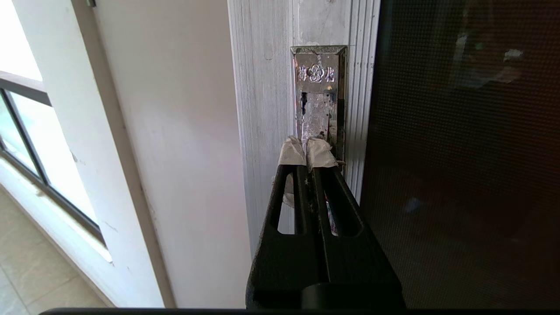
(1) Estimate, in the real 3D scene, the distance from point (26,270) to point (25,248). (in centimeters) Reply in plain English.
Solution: The segment joining point (26,270) and point (25,248) has a length of 22.3 centimeters.
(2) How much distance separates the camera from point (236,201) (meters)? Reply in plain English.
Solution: The z-distance from the camera to point (236,201) is 0.505 meters.
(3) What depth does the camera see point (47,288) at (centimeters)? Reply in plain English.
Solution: Point (47,288) is at a depth of 167.3 centimeters.
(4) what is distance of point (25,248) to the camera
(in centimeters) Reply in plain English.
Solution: The camera is separated from point (25,248) by 193.7 centimeters.
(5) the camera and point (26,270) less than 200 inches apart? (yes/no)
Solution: yes
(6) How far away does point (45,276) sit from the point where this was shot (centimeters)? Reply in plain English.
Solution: Point (45,276) is at a depth of 174.3 centimeters.
